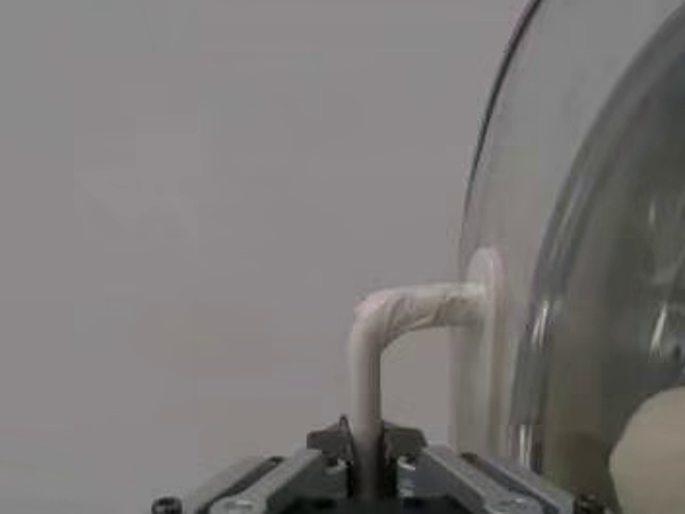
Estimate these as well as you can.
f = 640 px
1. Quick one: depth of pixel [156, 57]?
about 50 centimeters
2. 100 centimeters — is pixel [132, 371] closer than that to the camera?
yes
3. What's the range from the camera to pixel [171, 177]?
about 50 centimeters
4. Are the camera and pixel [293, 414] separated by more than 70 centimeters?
no
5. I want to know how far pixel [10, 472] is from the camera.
about 50 centimeters
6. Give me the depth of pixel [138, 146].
about 50 centimeters
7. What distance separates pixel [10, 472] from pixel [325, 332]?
about 28 centimeters
